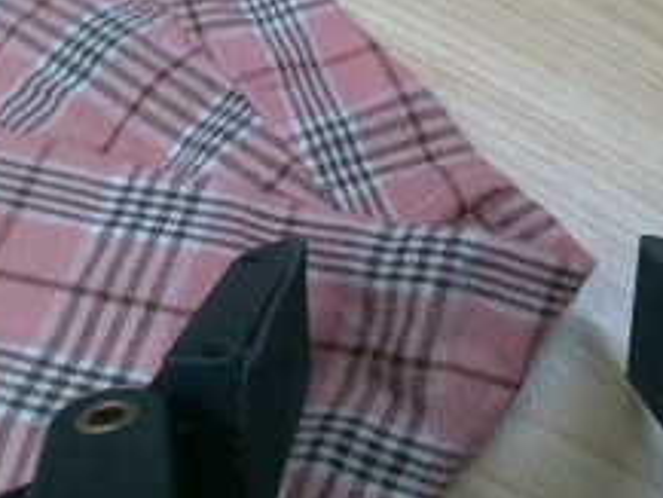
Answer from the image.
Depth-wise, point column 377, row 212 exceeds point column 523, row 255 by one inch.
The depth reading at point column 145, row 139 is five inches.
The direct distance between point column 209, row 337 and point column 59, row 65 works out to four inches.
